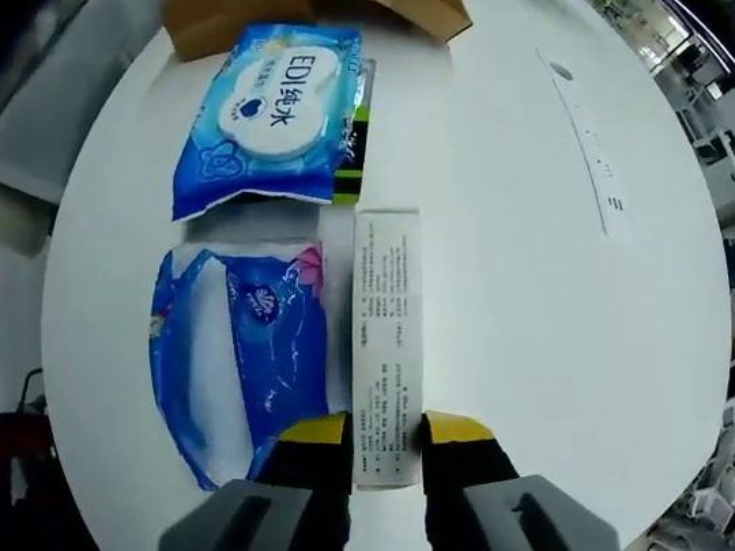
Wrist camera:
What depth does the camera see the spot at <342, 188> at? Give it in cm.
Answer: around 17.7 centimetres
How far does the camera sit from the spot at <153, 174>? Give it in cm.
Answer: around 17.8 centimetres
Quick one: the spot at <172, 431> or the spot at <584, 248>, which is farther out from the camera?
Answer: the spot at <584, 248>
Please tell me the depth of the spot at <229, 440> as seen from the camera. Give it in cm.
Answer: around 9.7 centimetres
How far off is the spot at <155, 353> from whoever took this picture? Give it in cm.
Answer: around 9.8 centimetres
